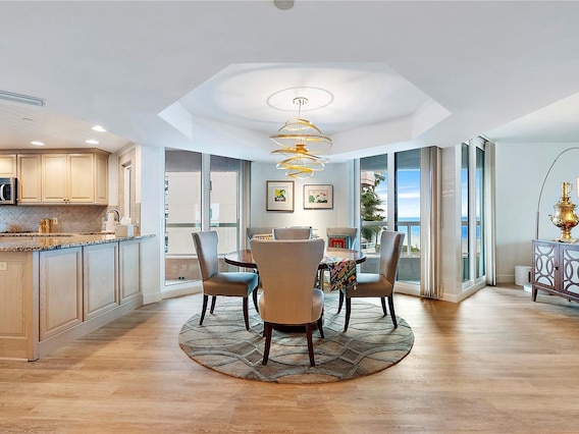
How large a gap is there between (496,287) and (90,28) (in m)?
6.16

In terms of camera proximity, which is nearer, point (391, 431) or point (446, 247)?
point (391, 431)

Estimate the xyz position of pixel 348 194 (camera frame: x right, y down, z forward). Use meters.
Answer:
(1.09, -0.43, 5.73)

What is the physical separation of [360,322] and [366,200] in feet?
8.43

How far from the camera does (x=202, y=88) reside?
3.13m

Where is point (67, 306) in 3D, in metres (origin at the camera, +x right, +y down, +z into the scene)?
(-2.09, 0.84, 2.95)

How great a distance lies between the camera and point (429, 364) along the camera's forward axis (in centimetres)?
248

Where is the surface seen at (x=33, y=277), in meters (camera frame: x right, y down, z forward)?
(-2.12, 0.50, 2.59)

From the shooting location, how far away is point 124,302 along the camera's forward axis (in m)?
3.85

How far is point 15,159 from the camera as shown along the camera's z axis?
16.9 ft

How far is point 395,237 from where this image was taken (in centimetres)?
328

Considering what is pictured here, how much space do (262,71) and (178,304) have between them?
10.5 ft

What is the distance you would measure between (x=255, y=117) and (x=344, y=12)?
267cm

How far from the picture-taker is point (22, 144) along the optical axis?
15.9 feet

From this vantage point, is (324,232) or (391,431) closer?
(391,431)

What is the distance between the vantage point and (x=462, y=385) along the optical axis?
217 centimetres

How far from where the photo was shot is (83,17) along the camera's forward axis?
1.58 m

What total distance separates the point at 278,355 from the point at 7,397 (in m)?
1.86

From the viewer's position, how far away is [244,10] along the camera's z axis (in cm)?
152

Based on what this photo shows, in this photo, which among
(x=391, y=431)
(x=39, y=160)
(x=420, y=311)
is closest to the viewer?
(x=391, y=431)

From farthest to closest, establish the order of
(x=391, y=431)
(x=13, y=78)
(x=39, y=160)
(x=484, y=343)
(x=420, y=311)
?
(x=39, y=160) > (x=420, y=311) > (x=484, y=343) > (x=13, y=78) > (x=391, y=431)

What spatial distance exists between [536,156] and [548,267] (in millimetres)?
2446

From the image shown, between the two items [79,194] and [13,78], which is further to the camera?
[79,194]
